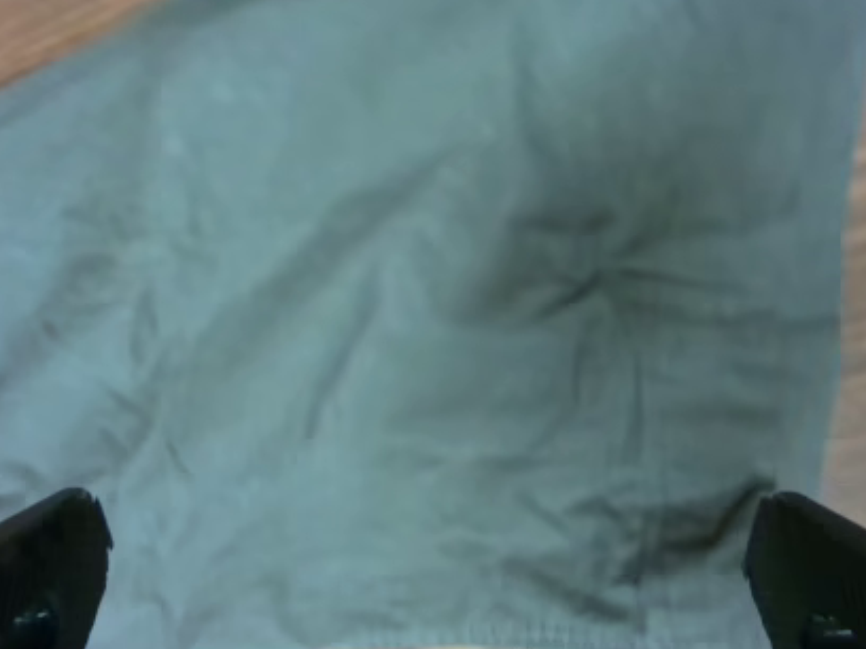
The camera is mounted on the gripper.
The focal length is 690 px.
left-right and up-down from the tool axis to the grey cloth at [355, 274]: left by 3.1 cm / down by 4.7 cm
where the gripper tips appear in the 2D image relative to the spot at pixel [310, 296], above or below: below
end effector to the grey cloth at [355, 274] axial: 18.8 cm
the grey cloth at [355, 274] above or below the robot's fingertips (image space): above
